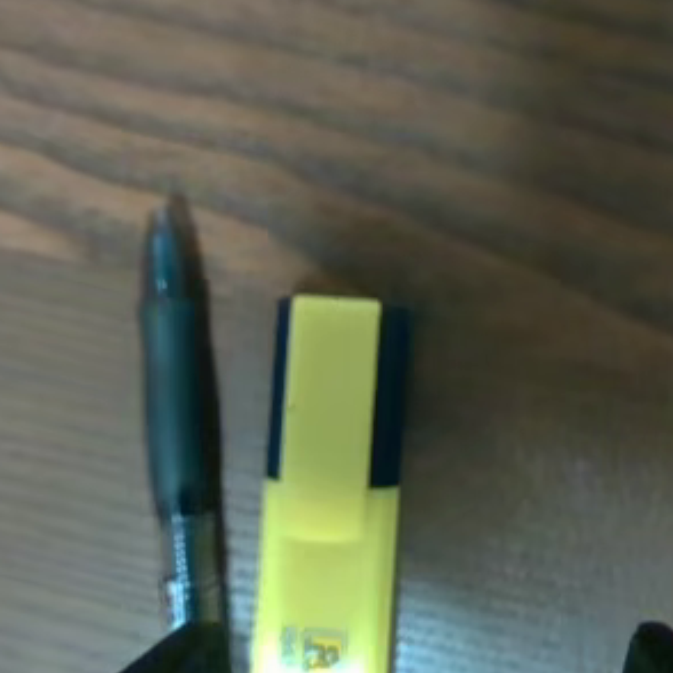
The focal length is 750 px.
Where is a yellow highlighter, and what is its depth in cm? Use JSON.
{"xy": [330, 509], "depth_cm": 12.9}
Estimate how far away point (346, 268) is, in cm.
14.4
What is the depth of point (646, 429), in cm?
14.1
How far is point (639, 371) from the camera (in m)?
0.141
